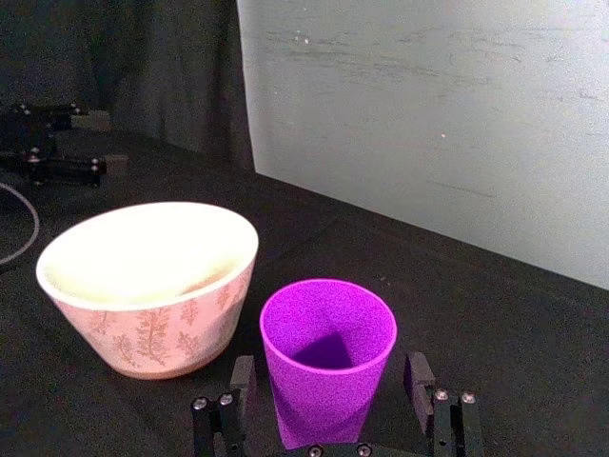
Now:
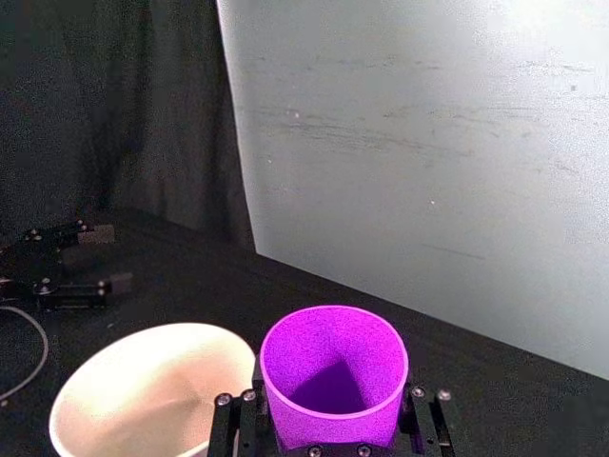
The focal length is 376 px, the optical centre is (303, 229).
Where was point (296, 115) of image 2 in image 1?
[306, 41]
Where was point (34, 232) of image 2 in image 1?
[23, 107]
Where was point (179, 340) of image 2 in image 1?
[176, 219]
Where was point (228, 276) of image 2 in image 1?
[229, 190]
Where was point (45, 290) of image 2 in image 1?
[34, 158]
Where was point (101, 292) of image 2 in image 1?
[94, 168]
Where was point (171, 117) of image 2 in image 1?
[174, 37]
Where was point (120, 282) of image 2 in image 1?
[115, 163]
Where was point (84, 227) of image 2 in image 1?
[77, 110]
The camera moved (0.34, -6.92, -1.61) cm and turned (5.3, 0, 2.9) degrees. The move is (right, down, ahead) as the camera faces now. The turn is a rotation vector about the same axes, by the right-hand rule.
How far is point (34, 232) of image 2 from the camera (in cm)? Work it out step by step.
In image 1: (23, 107)
Lens distortion: small
Without the rotation = (23, 107) rotated by (-5.3, 0, -2.9) degrees = (25, 158)
Shift in y = 158 - 232 = -74 px
Pixels from centre = 158 - 229 = -71 px
Depth = (focal length * move down - pixels from centre * move ahead) / shift = (376 * (-6.92) - (-71) * (-1.61)) / (-74) = (-2601.92 - 114.31) / (-74) = -2716.23 / (-74) = 36.7 cm
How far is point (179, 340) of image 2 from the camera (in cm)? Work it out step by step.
In image 1: (176, 219)
Lens distortion: small
Without the rotation = (176, 219) rotated by (-5.3, 0, -2.9) degrees = (176, 260)
Shift in y = 260 - 340 = -80 px
Pixels from centre = 260 - 229 = 31 px
Depth = (focal length * move down - pixels from centre * move ahead) / shift = (376 * (-6.92) - 31 * (-1.61)) / (-80) = (-2601.92 - (-49.91)) / (-80) = -2552.01 / (-80) = 31.9 cm
